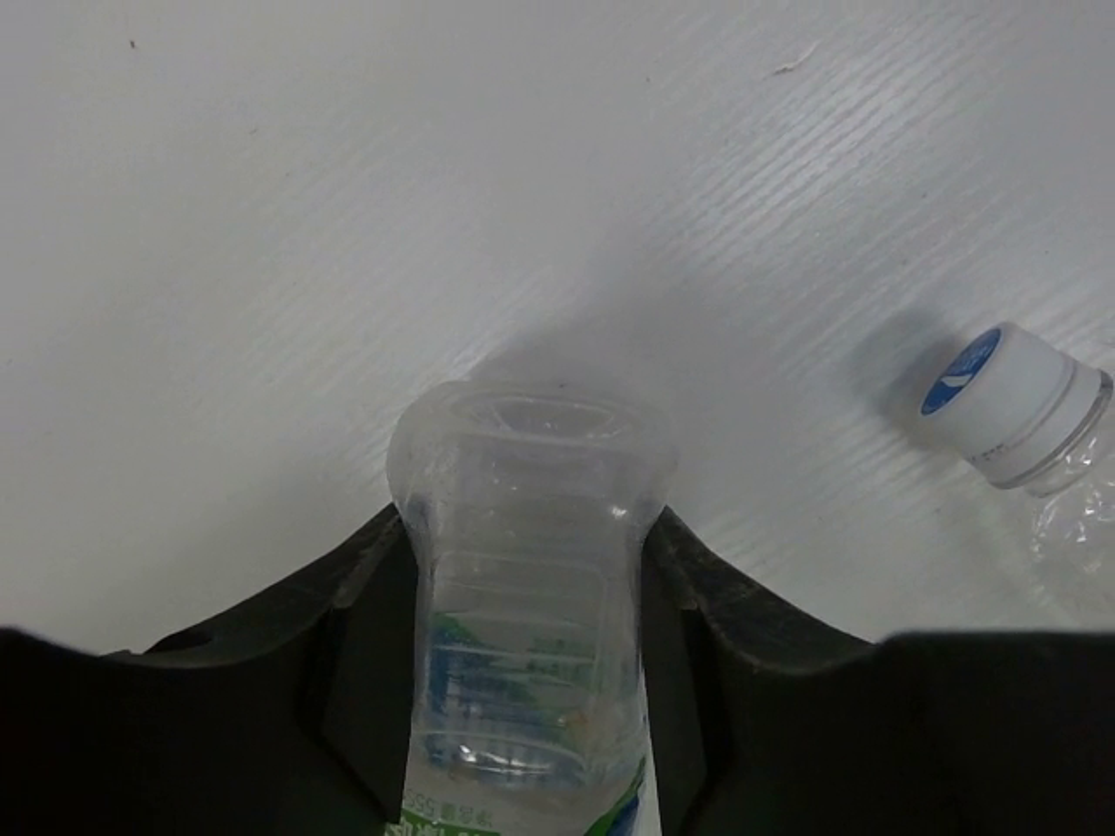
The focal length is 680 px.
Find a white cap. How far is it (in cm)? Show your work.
Pixel: (1013, 399)
Endpoints: (965, 456), (1054, 349)
Apparent span = sqrt((1054 - 965)^2 + (456 - 349)^2) = 139 px
Actual span: about 2.8 cm
Depth = focal length * actual span / apparent span = 680 * 2.8 / 139 = 13.7 cm
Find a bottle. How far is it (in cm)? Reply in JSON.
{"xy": [528, 488], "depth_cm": 13.4}
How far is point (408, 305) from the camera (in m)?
0.179
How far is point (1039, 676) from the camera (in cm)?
3.2
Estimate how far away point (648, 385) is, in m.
0.176
